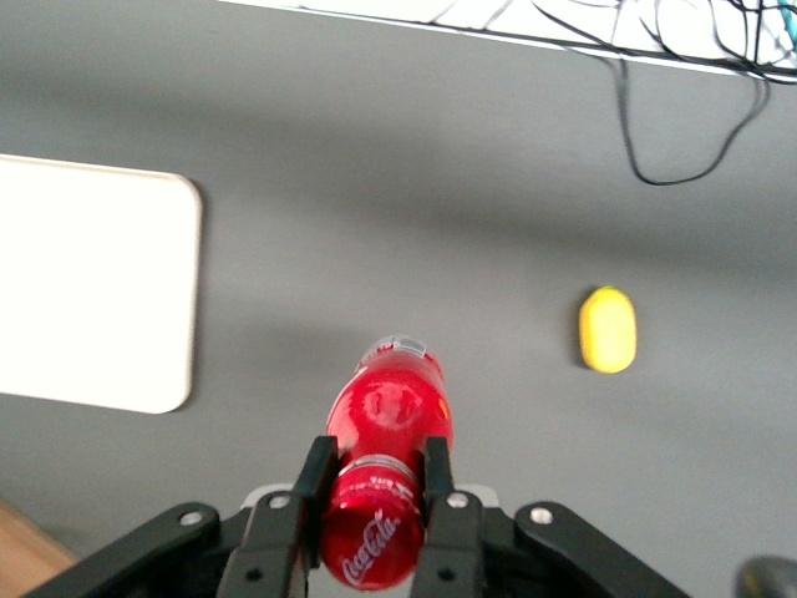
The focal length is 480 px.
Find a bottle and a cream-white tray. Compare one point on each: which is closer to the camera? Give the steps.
Bottle: pixel (382, 467), depth ≈ 12.9 cm
Cream-white tray: pixel (87, 292), depth ≈ 53.0 cm
Comparison: 12.9 < 53.0
Closer to the camera: bottle
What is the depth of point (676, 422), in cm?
52.0
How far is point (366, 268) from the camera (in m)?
0.517
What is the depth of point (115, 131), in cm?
51.2
